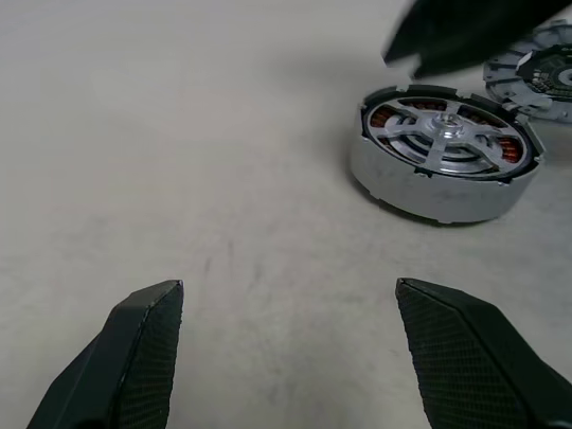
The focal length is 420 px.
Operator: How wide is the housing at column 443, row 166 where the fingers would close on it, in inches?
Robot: 3.5
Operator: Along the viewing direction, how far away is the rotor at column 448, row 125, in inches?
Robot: 8.4
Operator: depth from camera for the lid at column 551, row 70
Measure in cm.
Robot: 22.9
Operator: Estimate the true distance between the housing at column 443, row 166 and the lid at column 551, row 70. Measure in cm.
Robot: 10.2
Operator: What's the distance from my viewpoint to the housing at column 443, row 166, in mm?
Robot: 200
